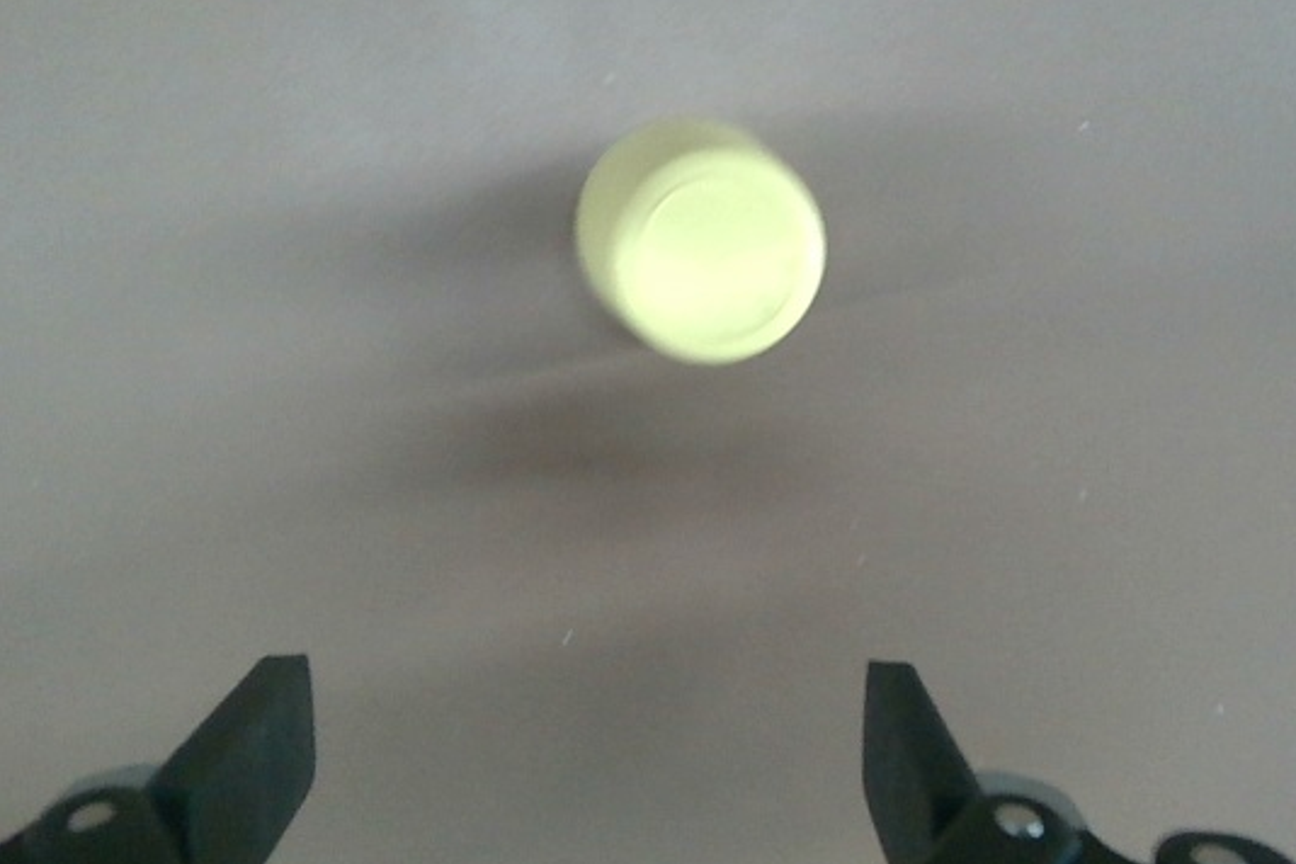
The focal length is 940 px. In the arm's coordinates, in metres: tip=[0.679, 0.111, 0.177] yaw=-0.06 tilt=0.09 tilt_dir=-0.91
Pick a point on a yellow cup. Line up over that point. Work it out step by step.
Yellow cup: at (700, 246)
Where the gripper would land: (597, 416)
Error right in the image ≈ 0.029 m
Error up in the image ≈ 0.068 m
Image right, in the arm's axes = (cos(yaw), sin(yaw)) = (cos(-0.06), sin(-0.06)) = (0.998, -0.060)
Image up, in the arm's axes = (-sin(yaw), cos(yaw)) = (0.060, 0.998)
Move = error right × image right + error up × image up = 0.029 × (0.998, -0.060) + 0.068 × (0.060, 0.998) = (0.033, 0.066) m
New position = tip + move = (0.679, 0.111) + (0.033, 0.066) = (0.712, 0.177) m
Length of the move = √(0.033² + 0.066²) = 0.074 m
Lined up to begin with (within 0.02 m)? 0.074 ≥ 0.02, so no
